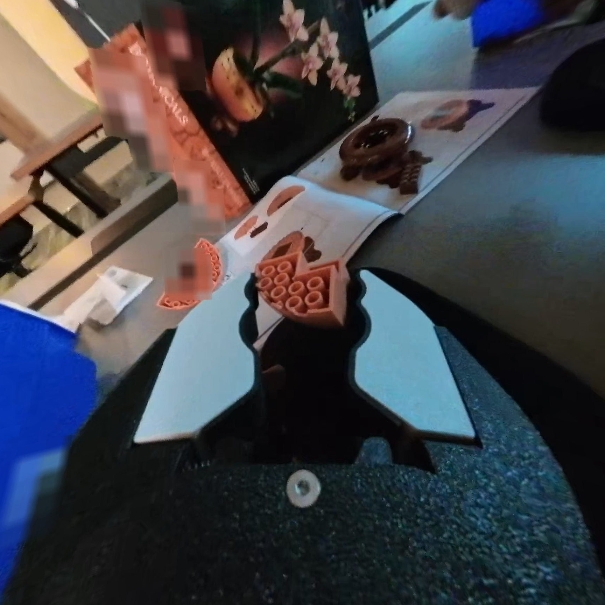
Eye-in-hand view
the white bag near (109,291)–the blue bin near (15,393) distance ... 6.2 in
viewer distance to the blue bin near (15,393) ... 7.6 in
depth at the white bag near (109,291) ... 12.9 in
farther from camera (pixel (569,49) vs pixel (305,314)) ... Pixel (569,49)
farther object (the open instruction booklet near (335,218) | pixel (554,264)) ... The open instruction booklet near (335,218)
